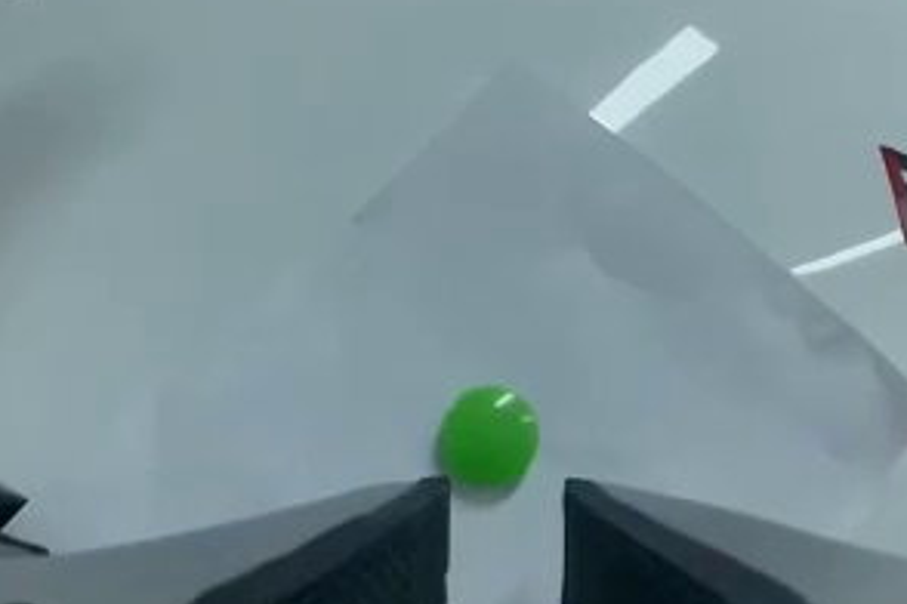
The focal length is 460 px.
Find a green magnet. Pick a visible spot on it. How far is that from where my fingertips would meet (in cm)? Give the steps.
Where the fingertips would meet: pixel (468, 470), depth ≈ 10.7 cm
Green magnet: pixel (492, 439), depth ≈ 13.7 cm
Forward = object depth − fingertip depth = 13.7 − 10.7 = 3.0 cm
Right of the fingertips ≈ 0.5 cm
Down from the fingertips ≈ 0.5 cm
Straight-line distance = √(forward² + right² + down²) = √(3.0² + 0.5² + 0.5²) = 3.1 cm
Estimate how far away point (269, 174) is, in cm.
17.8
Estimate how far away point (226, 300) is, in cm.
15.5
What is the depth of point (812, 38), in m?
0.237
